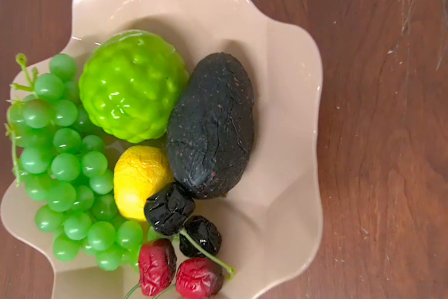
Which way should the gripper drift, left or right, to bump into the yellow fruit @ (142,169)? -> left
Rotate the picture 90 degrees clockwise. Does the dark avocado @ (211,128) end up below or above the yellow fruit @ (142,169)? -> below
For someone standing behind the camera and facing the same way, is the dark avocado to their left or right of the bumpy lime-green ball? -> right
